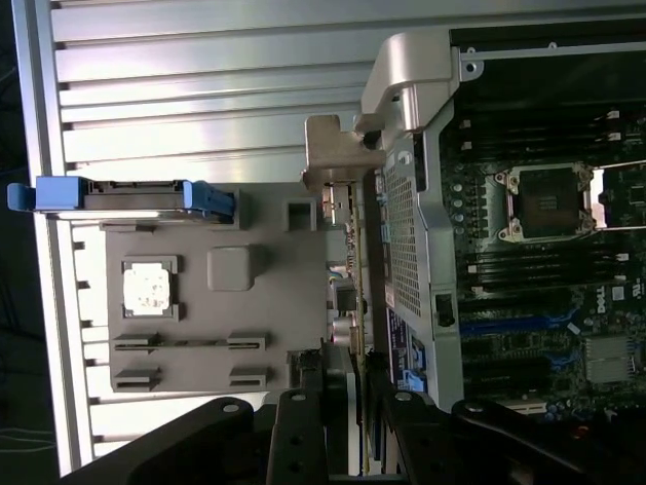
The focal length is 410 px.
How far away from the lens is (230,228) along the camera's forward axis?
0.372m

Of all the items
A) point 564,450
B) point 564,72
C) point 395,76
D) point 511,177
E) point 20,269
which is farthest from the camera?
point 20,269

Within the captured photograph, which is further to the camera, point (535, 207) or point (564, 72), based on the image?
point (535, 207)

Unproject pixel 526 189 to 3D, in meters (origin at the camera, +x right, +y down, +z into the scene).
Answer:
(0.197, -0.051, 0.391)

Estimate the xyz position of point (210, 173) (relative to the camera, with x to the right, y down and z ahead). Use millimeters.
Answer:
(-114, -70, 407)

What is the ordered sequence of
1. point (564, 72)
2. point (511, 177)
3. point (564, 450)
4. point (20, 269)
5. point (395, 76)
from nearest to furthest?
point (564, 450) < point (395, 76) < point (564, 72) < point (511, 177) < point (20, 269)

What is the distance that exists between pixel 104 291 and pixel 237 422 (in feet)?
1.213

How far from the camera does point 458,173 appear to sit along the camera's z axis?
0.390 meters

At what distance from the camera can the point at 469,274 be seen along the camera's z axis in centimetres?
38.6

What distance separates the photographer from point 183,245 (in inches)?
15.78

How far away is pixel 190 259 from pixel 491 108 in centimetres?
32.5

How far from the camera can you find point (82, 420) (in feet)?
1.345

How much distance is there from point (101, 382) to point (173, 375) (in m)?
0.079

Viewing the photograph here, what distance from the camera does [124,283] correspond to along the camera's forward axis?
0.386 m

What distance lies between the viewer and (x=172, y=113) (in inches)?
15.97

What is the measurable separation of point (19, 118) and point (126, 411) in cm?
118.7

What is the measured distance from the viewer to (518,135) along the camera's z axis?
1.279 ft

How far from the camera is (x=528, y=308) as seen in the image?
0.394m

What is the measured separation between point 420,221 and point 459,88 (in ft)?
0.277

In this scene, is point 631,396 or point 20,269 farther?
point 20,269

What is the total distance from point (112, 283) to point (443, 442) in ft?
1.289

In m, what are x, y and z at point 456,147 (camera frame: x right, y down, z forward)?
(0.128, -0.091, 0.389)
